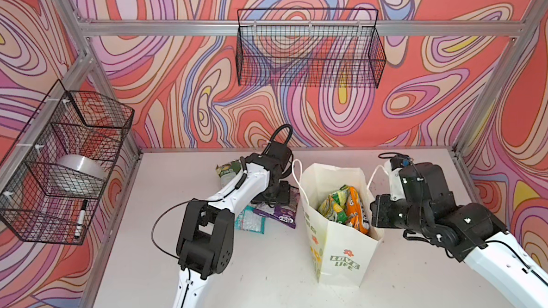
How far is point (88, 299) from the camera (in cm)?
92.9
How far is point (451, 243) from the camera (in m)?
0.504
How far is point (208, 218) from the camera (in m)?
0.661
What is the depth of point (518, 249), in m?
0.478
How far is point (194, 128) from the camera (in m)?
1.200
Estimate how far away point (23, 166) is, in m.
0.680
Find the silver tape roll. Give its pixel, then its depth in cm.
(83, 167), 74.8 cm
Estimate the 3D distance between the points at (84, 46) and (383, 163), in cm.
86.2
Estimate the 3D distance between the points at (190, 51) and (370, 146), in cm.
70.5
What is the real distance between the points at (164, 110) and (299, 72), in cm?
47.1
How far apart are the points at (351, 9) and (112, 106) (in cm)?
68.2
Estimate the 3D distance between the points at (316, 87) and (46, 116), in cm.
74.4
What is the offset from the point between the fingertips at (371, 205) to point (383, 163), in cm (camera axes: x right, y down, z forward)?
0.9, -9.0, -5.9
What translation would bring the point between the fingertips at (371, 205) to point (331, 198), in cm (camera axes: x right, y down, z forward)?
-7.7, -1.0, 10.1
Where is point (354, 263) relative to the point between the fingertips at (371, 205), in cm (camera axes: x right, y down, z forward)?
-3.1, 14.1, 3.8
